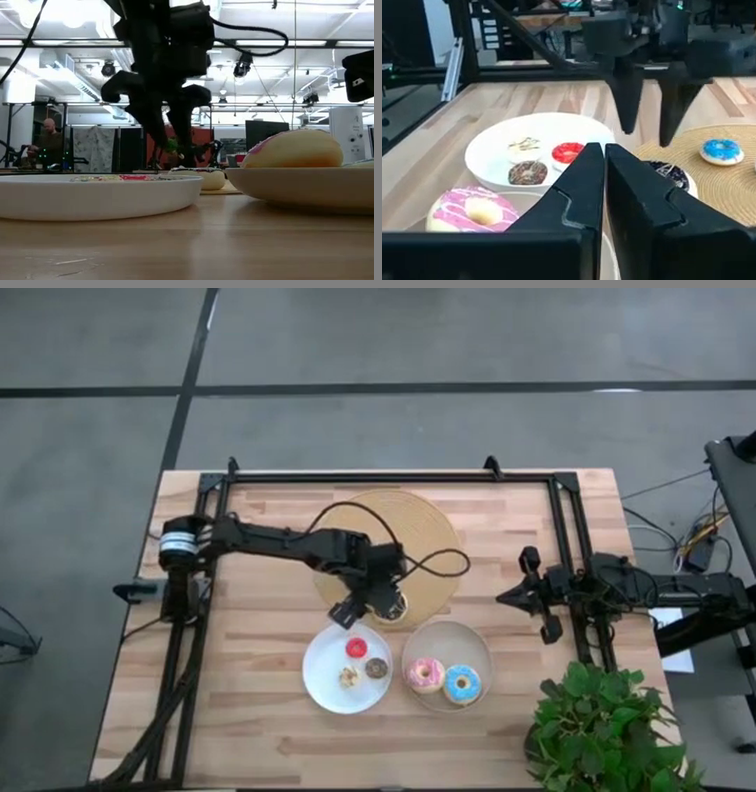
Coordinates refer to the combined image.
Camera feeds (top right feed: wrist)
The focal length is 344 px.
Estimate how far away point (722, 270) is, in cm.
3.9
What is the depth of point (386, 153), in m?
0.504
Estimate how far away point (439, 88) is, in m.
0.789
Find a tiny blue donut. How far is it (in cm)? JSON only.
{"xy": [722, 149], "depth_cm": 42.2}
